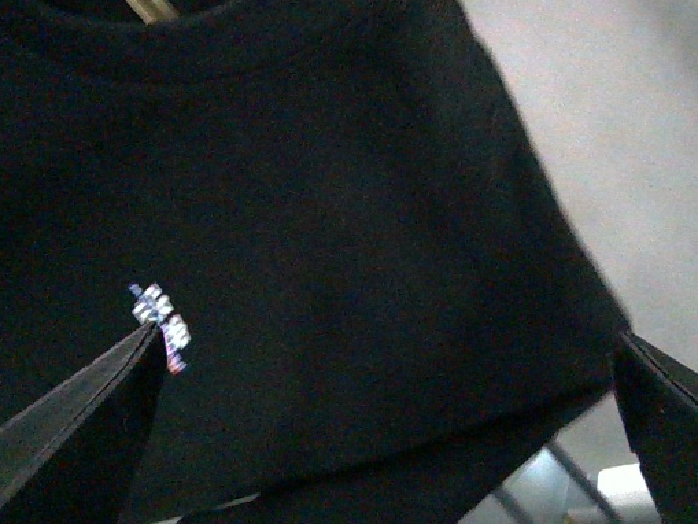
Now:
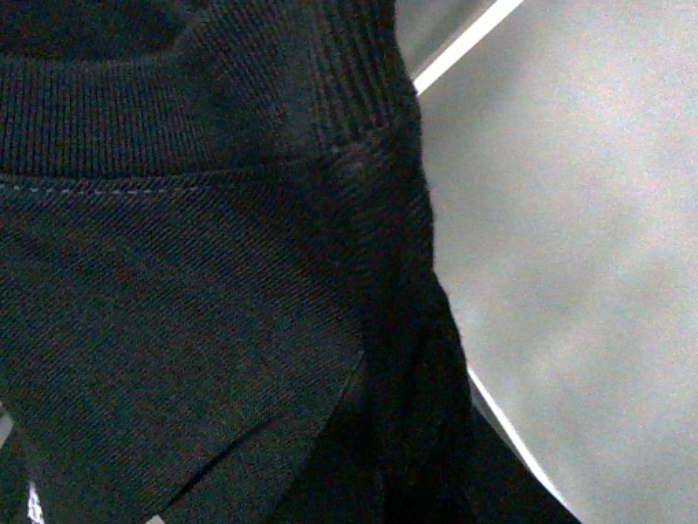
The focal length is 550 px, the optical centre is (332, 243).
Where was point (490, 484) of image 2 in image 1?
on the gripper
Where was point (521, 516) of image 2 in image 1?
on the gripper
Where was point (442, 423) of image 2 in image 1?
on the gripper
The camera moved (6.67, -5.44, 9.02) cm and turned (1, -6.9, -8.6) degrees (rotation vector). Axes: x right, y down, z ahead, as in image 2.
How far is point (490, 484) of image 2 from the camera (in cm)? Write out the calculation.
Match in image 1: it moves with the camera, so can't triangulate
Estimated depth ≈ 6.3 cm
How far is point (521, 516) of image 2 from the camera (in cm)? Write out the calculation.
Match in image 1: it moves with the camera, so can't triangulate
Estimated depth ≈ 6.0 cm
